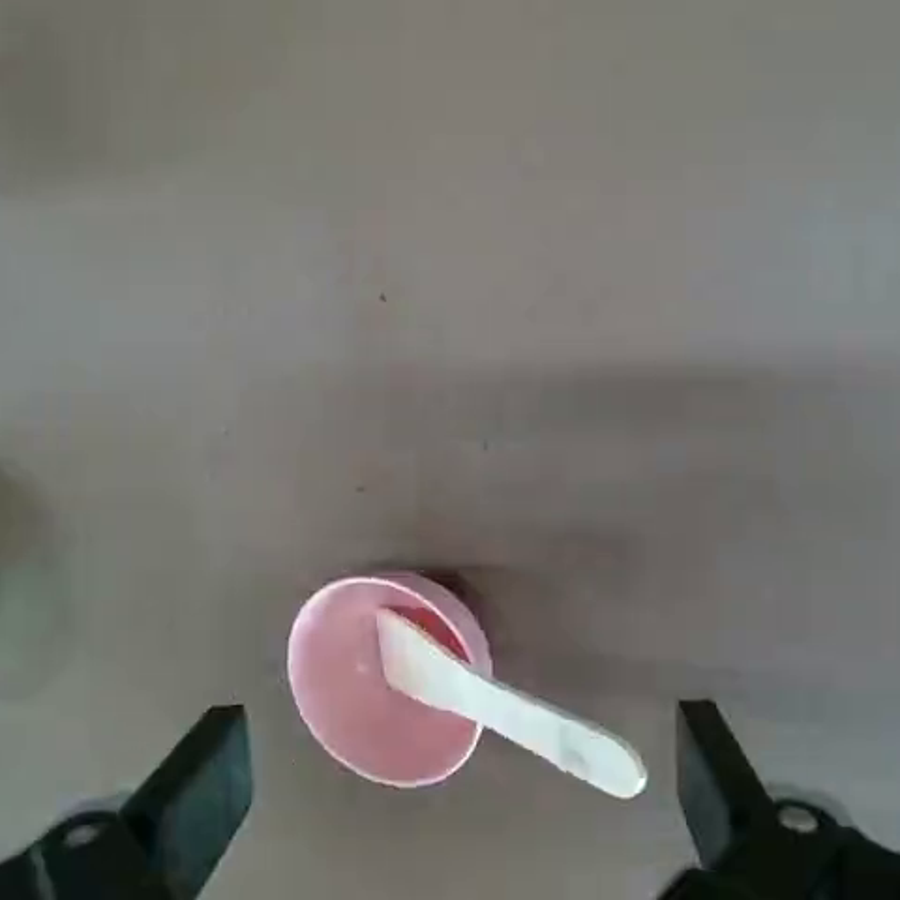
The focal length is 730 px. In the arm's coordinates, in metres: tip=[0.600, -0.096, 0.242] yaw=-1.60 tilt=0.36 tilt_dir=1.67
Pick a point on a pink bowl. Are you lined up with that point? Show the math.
Pink bowl: pixel (390, 739)
Spot straight below the gripper: (656, 487)
Gap right in the picture ≈ -0.143 m
Gap up in the picture ≈ -0.151 m
Picture right, in the arm's axes = (cos(yaw), sin(yaw)) = (cos(-1.60), sin(-1.60)) = (-0.029, -1.000)
Picture up, in the arm's axes = (-sin(yaw), cos(yaw)) = (1.000, -0.029)
Move = gap right · picture right + gap up · picture up = -0.143 · (-0.029, -1.000) + (-0.151) · (1.000, -0.029) = (-0.147, 0.147) m
New position = tip + move = (0.600, -0.096) + (-0.147, 0.147) = (0.453, 0.051) m
Length of the move = √((-0.147)² + 0.147²) = 0.208 m
Lined up (within 0.02 m)? 0.208 ≥ 0.02, so no
